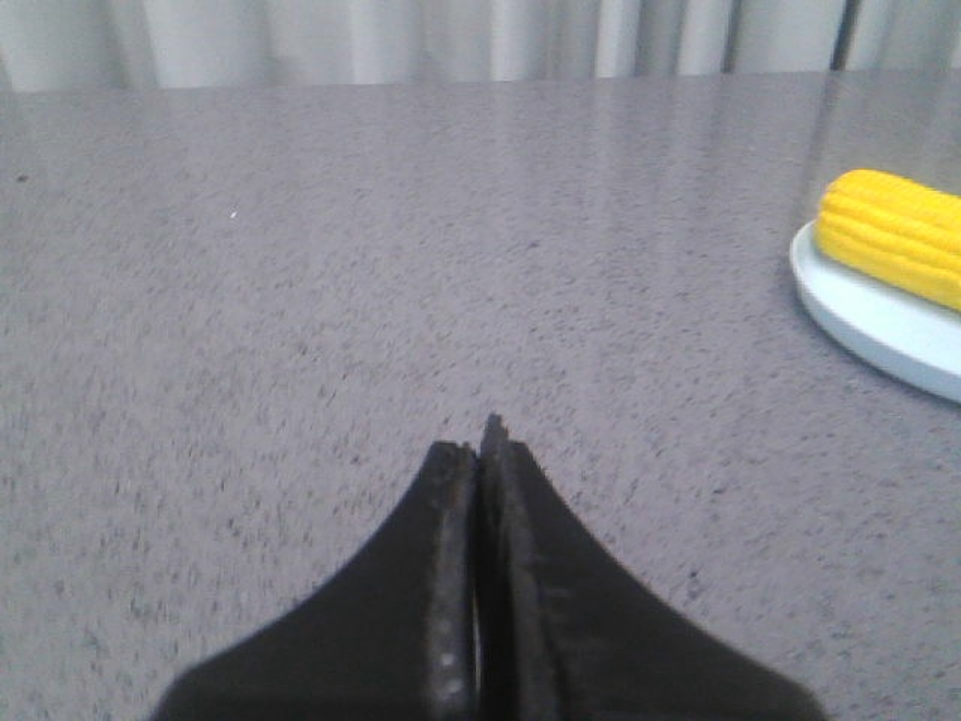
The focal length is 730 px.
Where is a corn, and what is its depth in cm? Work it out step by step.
Pixel: (889, 226)
Edge pixels: (882, 280), (915, 183)
Size in the image = √((915 − 882)² + (280 − 183)²) = 102 px
True size ≈ 5.0 cm
Distance from the camera = focal length × true size ÷ size in the image = 730 × 5.0 ÷ 102 = 35.8 cm
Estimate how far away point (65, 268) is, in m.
0.407
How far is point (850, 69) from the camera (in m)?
0.751
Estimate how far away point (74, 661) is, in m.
0.215
